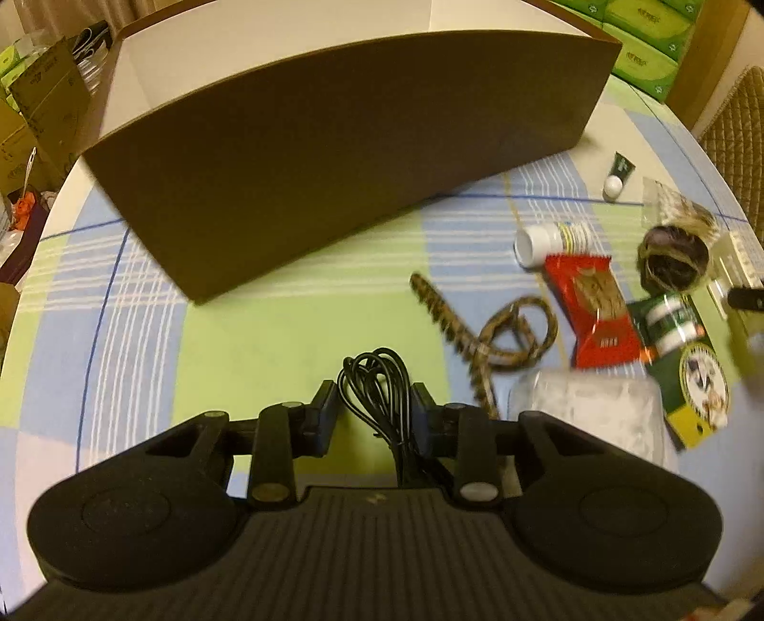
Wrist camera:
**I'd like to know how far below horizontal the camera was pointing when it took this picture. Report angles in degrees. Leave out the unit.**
64

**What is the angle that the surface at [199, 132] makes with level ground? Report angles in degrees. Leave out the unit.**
90

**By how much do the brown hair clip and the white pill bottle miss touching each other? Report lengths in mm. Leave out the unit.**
32

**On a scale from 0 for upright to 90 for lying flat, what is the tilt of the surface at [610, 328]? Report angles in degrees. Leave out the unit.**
56

